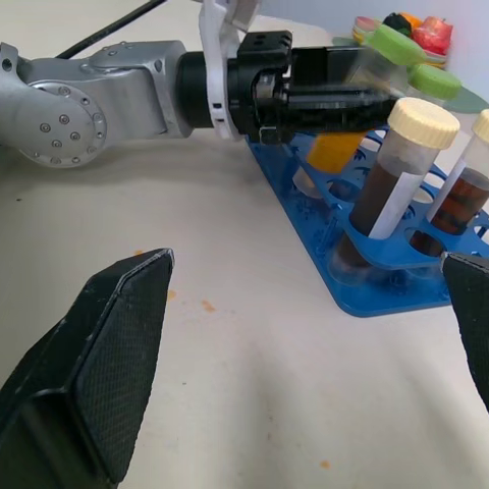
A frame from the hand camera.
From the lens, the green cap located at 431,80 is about 26.4 centimetres away.
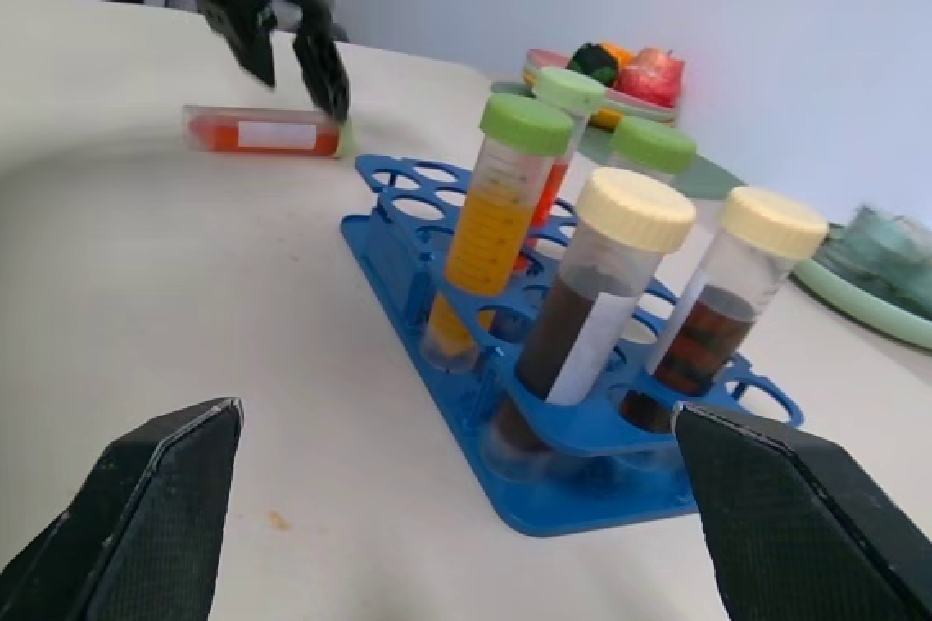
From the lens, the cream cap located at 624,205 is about 18.7 centimetres away.
